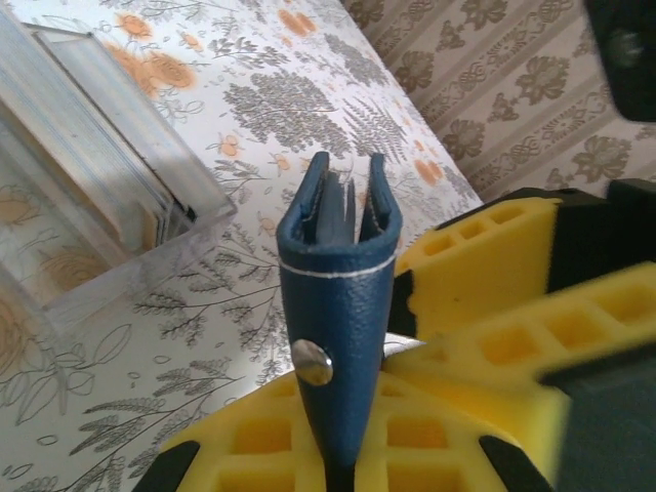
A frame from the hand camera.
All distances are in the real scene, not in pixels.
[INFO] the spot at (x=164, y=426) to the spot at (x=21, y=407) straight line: 5.0 centimeters.
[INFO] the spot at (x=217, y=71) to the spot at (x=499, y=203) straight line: 26.3 centimeters.
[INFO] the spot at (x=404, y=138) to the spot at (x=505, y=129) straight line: 20.2 centimeters.
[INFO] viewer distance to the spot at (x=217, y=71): 31.2 centimeters.
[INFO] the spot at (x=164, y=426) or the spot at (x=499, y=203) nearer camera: The spot at (x=499, y=203).
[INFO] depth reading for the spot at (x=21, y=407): 13.4 centimeters.
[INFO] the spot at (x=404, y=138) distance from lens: 52.0 centimeters.
